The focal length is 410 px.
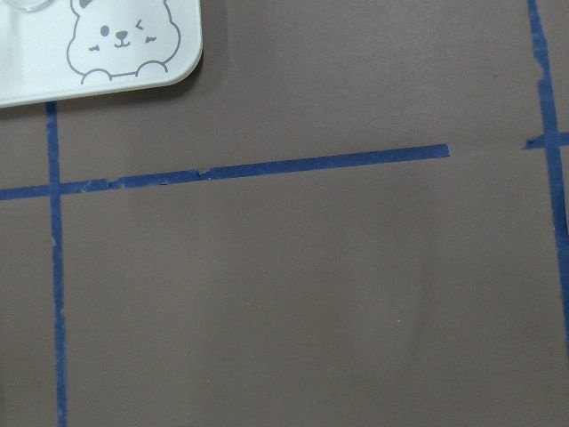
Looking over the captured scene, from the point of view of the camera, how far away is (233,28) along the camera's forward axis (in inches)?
13.35

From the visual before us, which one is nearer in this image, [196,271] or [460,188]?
[460,188]

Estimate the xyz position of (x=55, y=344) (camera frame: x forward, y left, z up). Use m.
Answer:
(0.346, 0.194, -0.112)

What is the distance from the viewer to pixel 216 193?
333mm

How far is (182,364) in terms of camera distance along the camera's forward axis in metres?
0.330

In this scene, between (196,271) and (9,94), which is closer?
(196,271)

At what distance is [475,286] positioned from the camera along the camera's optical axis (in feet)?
0.990

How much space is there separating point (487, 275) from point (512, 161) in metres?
0.086

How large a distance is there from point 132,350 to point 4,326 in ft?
0.392

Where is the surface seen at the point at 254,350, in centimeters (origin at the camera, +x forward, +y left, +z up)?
(32.2, 2.4, -10.9)

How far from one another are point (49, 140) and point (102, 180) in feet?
0.205

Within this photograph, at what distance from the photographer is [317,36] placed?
32.9cm

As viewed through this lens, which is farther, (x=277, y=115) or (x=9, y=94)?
(x=9, y=94)

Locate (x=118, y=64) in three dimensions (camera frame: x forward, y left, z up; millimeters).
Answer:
(349, 142, 125)

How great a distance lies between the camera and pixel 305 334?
1.041ft

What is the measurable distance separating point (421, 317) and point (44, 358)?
1.020 ft

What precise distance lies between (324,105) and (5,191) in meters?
0.286

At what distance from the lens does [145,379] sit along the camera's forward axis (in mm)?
333

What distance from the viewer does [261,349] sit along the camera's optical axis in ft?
1.055

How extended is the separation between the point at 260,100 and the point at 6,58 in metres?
0.236

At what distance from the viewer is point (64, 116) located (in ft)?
1.169
